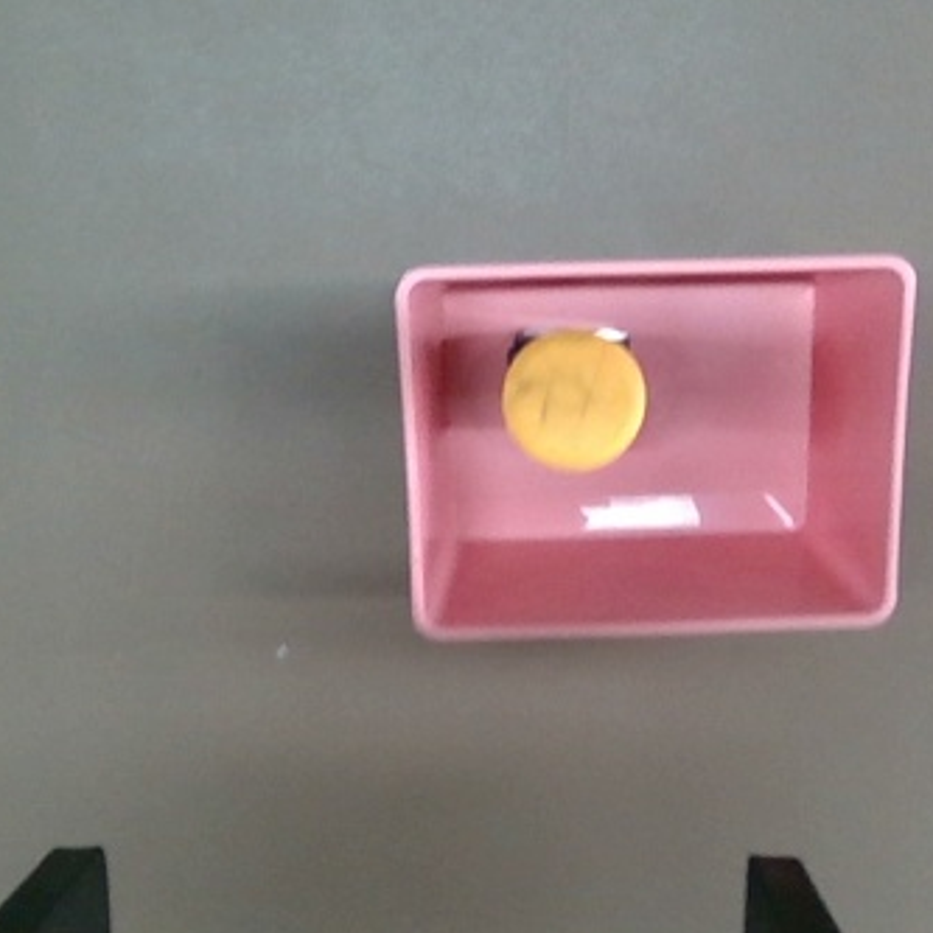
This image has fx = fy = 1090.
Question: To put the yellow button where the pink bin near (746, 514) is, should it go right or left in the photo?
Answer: Right.

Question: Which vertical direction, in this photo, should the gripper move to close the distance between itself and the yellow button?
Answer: Up.

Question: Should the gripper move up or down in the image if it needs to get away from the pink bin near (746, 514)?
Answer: Down.

